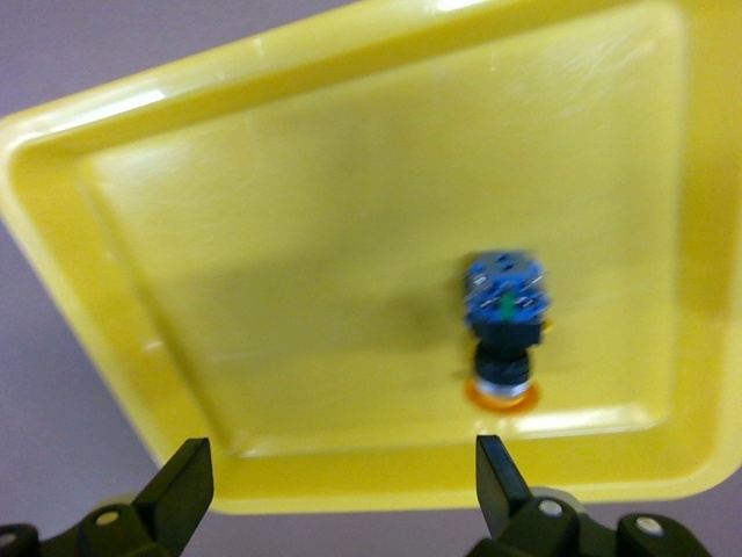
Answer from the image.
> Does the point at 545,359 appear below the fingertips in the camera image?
No.
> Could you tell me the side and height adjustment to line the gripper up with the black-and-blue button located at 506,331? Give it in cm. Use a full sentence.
Getting the TCP in line with the black-and-blue button located at 506,331 takes 7.1cm right and 3.2cm up.
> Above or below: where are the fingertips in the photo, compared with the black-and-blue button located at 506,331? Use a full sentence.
In the photo, the fingertips are below the black-and-blue button located at 506,331.
